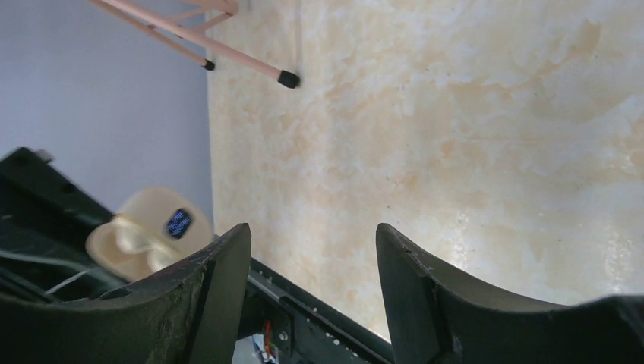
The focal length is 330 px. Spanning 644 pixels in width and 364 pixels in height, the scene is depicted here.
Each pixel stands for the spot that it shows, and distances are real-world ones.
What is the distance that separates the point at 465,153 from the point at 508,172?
0.121 ft

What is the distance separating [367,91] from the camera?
0.346 m

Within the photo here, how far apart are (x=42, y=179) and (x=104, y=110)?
536mm

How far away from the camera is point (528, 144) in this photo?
0.229 m

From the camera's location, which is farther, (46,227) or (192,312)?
(46,227)

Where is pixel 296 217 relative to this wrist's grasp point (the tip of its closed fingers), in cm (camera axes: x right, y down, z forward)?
(-3.3, 2.7, 32.6)

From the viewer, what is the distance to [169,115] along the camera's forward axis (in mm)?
734

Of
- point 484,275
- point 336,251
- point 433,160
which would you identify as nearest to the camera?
point 484,275

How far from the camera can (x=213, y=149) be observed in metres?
0.724

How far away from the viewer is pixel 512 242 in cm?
24.2

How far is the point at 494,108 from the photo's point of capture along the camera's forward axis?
0.245 metres

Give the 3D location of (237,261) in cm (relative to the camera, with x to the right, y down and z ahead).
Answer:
(-3.1, 2.8, 11.9)

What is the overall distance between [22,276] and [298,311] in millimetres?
350

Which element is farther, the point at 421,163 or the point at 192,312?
the point at 421,163

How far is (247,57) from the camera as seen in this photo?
419mm

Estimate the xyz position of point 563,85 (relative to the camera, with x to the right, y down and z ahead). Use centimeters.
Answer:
(15.6, -6.4, 20.9)

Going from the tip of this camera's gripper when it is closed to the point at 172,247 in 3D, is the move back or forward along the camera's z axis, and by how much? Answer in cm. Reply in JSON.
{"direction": "forward", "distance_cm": 3.0}

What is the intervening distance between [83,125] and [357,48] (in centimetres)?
58.7

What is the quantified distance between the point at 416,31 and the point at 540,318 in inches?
11.78

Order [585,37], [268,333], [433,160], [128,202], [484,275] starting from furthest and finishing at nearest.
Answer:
[268,333] → [433,160] → [484,275] → [585,37] → [128,202]

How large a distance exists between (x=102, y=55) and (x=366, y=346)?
713mm

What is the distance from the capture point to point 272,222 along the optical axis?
535mm

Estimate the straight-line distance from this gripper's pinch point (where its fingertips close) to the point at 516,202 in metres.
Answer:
0.171

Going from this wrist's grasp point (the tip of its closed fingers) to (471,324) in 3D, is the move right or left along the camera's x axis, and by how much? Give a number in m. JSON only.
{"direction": "right", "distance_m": 0.030}

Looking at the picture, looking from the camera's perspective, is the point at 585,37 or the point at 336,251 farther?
the point at 336,251

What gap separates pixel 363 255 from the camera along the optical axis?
0.371m

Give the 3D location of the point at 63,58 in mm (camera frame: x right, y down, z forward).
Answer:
(-487, -238, 611)
